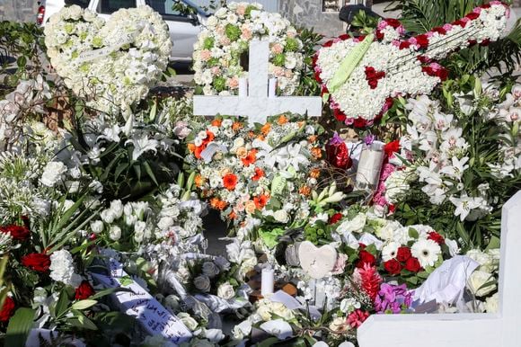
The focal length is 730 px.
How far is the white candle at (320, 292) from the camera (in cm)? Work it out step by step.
Opposite edges: (321, 279), (319, 308)
Actual size ≈ 12.7 cm
Size in pixels = √((321 - 319)² + (308 - 279)²) = 29 px
Distance from the camera = focal length · actual size / size in pixels = 730 · 12.7 / 29 = 319.7 cm
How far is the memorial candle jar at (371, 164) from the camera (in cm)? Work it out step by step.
Opposite edges: (374, 140), (365, 188)
Actual size ≈ 28.8 cm
Size in pixels = √((374 - 365)² + (188 - 140)²) = 49 px
Distance from the camera = focal length · actual size / size in pixels = 730 · 28.8 / 49 = 429.1 cm
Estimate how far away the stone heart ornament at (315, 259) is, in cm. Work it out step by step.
Opposite edges: (297, 256), (337, 256)
Actual size ≈ 17.3 cm
Size in pixels = 337 - 297 = 40 px
Distance from the camera = focal length · actual size / size in pixels = 730 · 17.3 / 40 = 315.7 cm
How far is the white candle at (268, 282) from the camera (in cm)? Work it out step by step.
Opposite edges: (267, 266), (267, 296)
Actual size ≈ 13.4 cm
Size in pixels = 296 - 266 = 30 px
Distance from the camera = focal length · actual size / size in pixels = 730 · 13.4 / 30 = 326.1 cm
